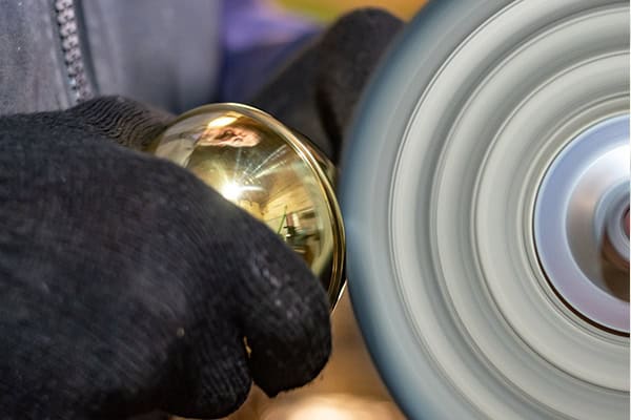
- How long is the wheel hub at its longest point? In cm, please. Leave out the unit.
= 5.1
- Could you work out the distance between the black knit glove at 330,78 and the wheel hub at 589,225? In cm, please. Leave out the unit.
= 17.6
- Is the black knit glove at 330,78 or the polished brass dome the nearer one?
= polished brass dome
